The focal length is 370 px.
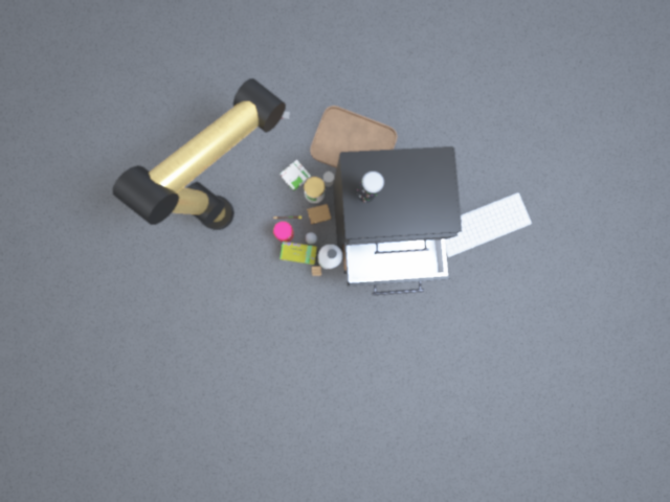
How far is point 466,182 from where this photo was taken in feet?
4.796

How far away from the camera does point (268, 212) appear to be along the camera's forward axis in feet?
4.626

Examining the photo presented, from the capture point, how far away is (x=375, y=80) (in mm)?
1471

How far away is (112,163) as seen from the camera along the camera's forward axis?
1.391 meters

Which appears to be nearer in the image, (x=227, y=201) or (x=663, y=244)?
(x=227, y=201)

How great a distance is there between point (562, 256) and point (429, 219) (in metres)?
0.753

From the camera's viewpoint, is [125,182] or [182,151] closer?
[125,182]

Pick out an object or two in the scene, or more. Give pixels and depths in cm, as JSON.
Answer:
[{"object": "box", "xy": [295, 175], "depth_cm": 139.7}, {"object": "tray", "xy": [349, 135], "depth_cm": 144.6}, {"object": "can", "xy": [370, 186], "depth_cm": 91.6}]

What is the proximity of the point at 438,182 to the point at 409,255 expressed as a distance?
0.894ft

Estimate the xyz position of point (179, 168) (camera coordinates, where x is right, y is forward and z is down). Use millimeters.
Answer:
(-371, 890, -196)

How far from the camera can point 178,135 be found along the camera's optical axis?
1.412m

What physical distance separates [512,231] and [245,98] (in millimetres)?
1093

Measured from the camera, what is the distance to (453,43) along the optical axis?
150.1 centimetres

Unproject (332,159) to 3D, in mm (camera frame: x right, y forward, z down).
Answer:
(-10, 1435, -352)

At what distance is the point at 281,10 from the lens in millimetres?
1470

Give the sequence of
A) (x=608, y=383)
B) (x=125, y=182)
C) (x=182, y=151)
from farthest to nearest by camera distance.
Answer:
(x=608, y=383), (x=182, y=151), (x=125, y=182)

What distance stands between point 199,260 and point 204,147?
57.8 centimetres

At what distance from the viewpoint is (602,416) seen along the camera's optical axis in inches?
56.12
